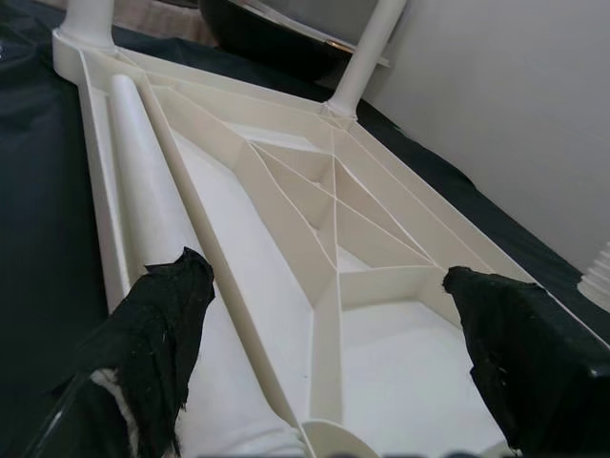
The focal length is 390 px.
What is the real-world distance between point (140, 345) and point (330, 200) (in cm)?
27.2

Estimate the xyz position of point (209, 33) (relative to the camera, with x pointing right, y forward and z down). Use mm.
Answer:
(-202, 797, -406)

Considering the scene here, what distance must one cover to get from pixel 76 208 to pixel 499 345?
0.242m

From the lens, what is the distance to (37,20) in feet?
1.526

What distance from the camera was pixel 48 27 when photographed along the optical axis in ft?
1.498

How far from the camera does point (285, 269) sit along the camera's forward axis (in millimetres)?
263

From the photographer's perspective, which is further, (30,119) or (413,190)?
(413,190)

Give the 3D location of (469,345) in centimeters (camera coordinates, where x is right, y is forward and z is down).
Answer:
(3.8, 9.1, 2.7)

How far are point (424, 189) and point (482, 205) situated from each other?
29.3 cm

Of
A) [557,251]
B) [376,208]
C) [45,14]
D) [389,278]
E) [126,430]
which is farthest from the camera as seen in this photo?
[557,251]

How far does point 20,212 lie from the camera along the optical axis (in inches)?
8.57

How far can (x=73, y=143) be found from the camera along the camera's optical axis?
0.950 ft

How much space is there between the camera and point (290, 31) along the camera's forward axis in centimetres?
69.3

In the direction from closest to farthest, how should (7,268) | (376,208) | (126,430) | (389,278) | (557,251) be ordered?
(126,430)
(7,268)
(389,278)
(376,208)
(557,251)

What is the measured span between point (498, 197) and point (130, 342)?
0.747 meters

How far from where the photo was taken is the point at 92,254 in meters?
0.213

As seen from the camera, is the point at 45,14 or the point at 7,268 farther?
the point at 45,14

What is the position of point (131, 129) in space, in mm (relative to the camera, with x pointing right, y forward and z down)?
(-121, 265, -69)

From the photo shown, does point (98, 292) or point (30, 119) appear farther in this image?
point (30, 119)

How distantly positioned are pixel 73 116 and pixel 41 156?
7.3cm

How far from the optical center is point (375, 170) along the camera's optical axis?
0.472 metres

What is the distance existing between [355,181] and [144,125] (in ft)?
0.665

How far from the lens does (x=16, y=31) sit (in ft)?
1.363
